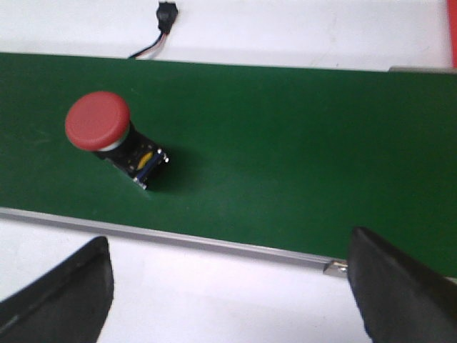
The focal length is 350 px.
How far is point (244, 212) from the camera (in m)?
0.245
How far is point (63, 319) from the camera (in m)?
0.083
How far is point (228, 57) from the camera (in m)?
0.383
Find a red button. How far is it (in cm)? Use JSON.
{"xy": [97, 121], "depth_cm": 19.7}
